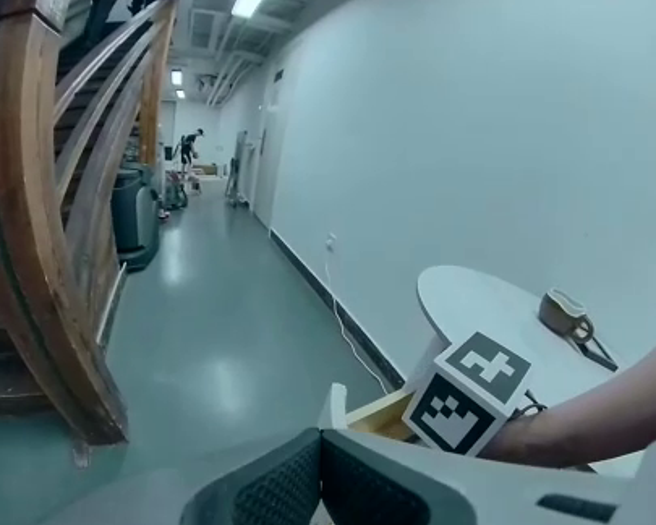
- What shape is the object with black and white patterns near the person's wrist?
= A cube
- The spot @ (374, 414) or pixel (319, 89), which one's closer?
= spot @ (374, 414)
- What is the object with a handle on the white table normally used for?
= It looks like a cup, which is normally used for drinking.
- How much further from the lens than pixel (148, 313) is pixel (141, 289), in metres?
= 0.18
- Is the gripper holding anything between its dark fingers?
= No, the dark fingers are closed together with nothing visible between them.
